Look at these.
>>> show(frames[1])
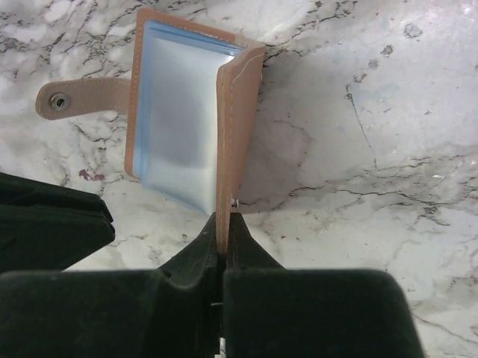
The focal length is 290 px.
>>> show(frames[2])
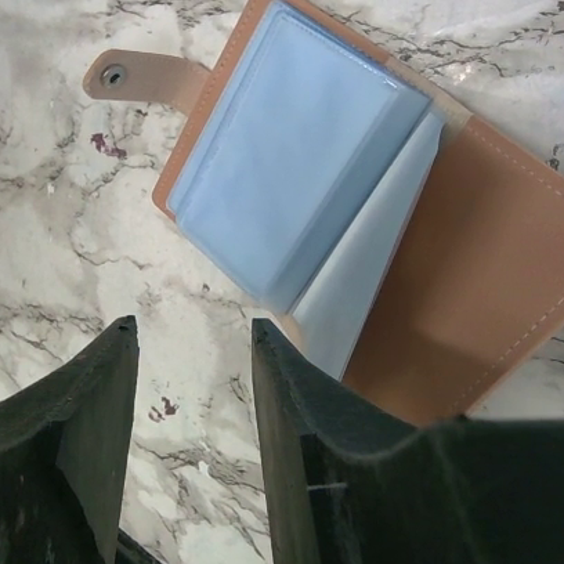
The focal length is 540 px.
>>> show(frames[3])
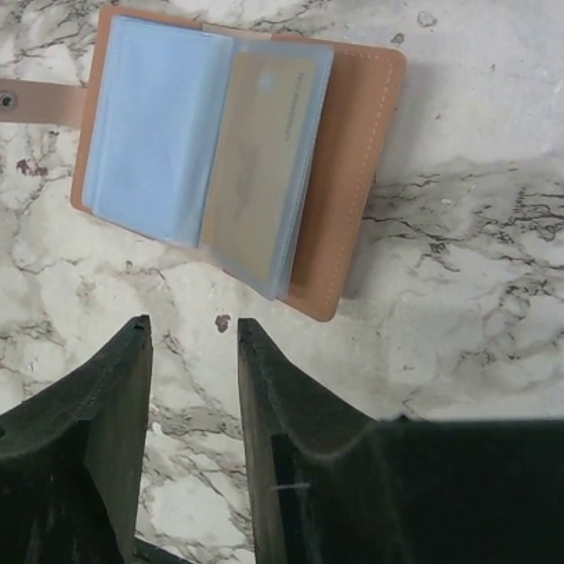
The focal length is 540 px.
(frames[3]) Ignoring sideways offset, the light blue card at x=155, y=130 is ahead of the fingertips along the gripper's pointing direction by 126 millimetres.
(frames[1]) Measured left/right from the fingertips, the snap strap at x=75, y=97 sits 82 millimetres to the left.
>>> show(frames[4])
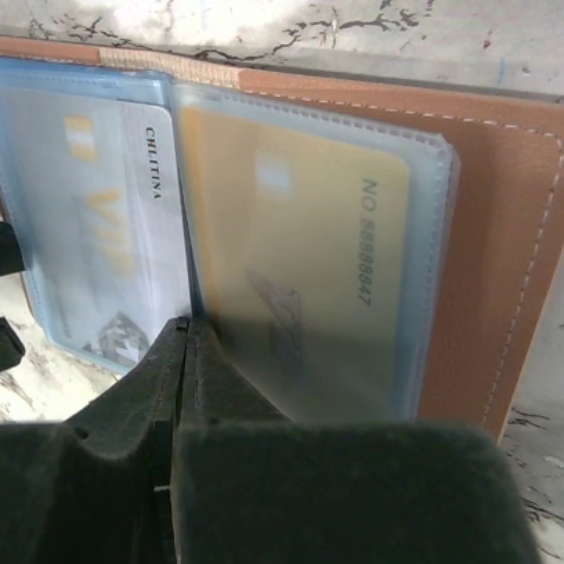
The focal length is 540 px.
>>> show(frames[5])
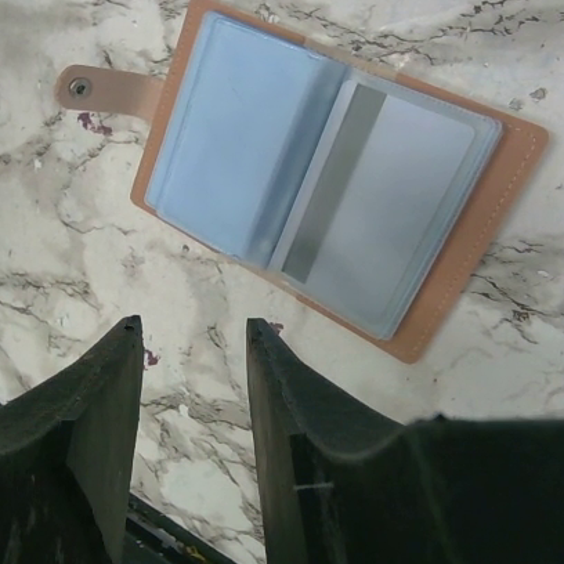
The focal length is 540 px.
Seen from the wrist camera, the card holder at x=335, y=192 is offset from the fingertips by 56 millimetres to the right.
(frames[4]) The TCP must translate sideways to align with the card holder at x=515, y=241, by 54 millimetres to the right.
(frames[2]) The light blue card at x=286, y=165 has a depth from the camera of 198 millimetres.
